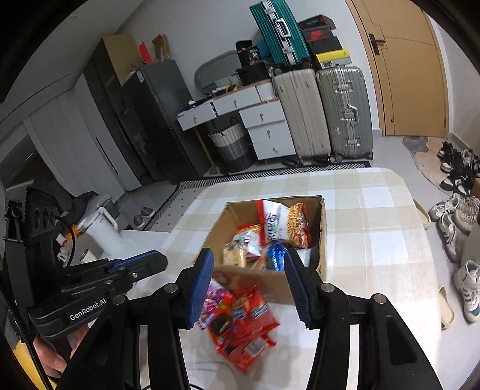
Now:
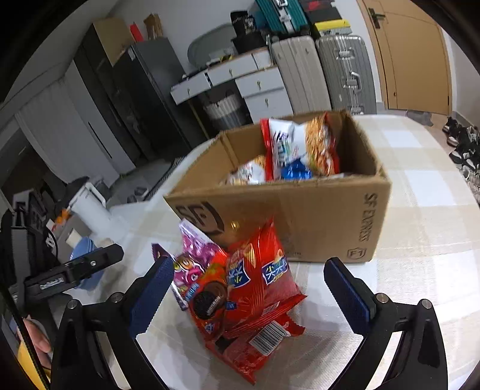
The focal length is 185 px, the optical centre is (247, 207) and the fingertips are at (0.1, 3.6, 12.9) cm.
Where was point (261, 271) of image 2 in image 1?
[251, 312]
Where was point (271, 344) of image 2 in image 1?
[257, 350]
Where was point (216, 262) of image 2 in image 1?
[225, 301]
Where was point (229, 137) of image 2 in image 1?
[233, 207]
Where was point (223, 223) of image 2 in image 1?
[230, 279]
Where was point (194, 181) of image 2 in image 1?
[210, 244]
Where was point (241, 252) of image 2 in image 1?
[241, 301]
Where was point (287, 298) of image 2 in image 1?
[267, 325]
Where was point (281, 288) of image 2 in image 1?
[263, 320]
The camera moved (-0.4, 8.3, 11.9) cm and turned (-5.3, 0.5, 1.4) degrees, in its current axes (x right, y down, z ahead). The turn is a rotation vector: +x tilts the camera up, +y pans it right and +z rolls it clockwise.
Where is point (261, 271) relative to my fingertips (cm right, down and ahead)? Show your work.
Match in image 1: (251, 312)
Lens distortion: too large to triangulate
Depth by eye: about 14.1 cm
Right of the camera: about 1.1 cm
Down from the camera: about 5.1 cm
From the fingertips = (right, down, depth) - fingertips = (1.1, 5.1, 14.1) - (0.1, 3.6, 12.9) = (1.0, 1.5, 1.2) cm
Between the fingers? maybe
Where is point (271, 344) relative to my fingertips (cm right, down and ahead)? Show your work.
Match in image 1: (257, 350)
Lens distortion: too large to triangulate
Depth by eye: about 13.5 cm
Right of the camera: about 2.1 cm
Down from the camera: about 12.7 cm
From the fingertips = (right, down, depth) - fingertips = (2.1, 12.7, 13.5) - (0.1, 3.6, 12.9) = (2.0, 9.1, 0.6) cm
Between the fingers? no
